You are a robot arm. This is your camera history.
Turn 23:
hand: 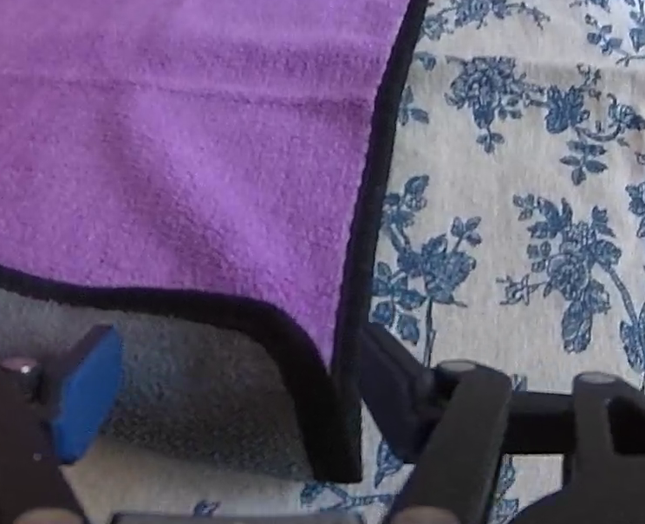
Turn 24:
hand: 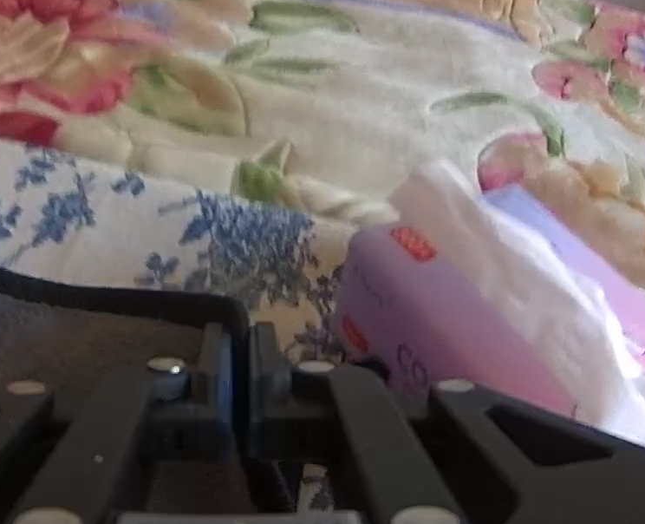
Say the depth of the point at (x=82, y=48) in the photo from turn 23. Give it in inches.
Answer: 10.8 inches
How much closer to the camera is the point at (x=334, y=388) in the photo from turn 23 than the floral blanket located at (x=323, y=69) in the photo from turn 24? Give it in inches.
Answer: 13.7 inches
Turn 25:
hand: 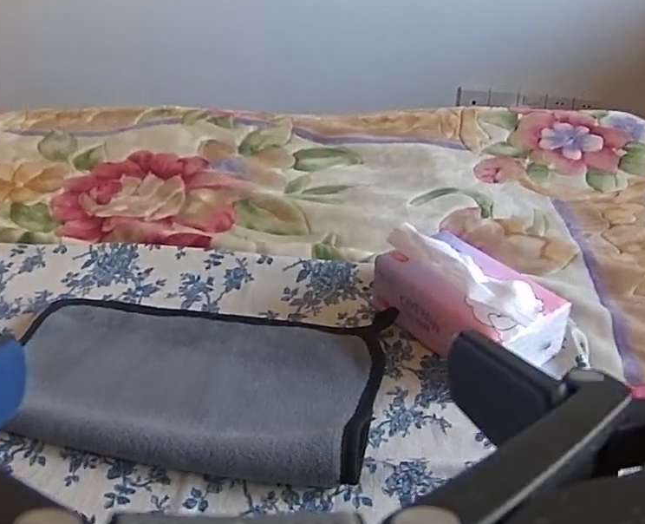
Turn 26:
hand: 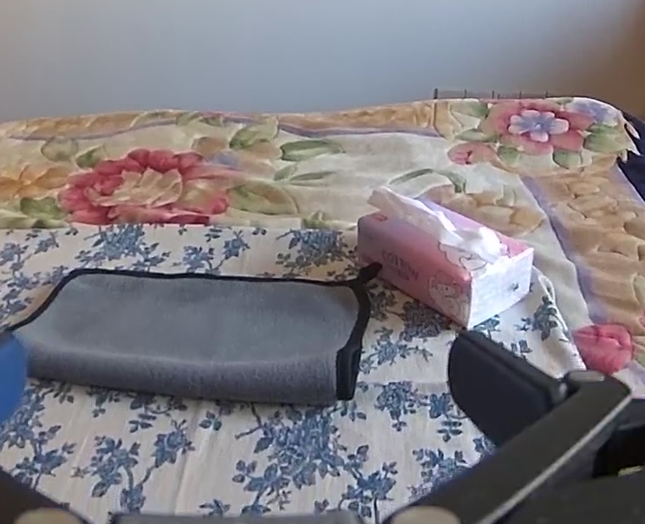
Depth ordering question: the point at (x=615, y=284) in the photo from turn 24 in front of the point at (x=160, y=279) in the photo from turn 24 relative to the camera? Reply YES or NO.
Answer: YES
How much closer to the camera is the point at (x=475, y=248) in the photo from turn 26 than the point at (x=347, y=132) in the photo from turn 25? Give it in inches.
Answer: 17.6 inches
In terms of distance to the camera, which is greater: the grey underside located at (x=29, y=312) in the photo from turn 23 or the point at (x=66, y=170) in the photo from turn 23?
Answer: the point at (x=66, y=170) in the photo from turn 23
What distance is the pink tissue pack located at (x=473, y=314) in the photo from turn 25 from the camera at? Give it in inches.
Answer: 19.3 inches
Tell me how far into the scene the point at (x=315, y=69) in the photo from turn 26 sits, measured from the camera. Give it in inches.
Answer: 71.2 inches
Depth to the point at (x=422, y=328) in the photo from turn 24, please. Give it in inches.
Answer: 8.1 inches
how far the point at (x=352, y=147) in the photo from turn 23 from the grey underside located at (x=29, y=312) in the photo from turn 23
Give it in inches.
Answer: 4.9 inches
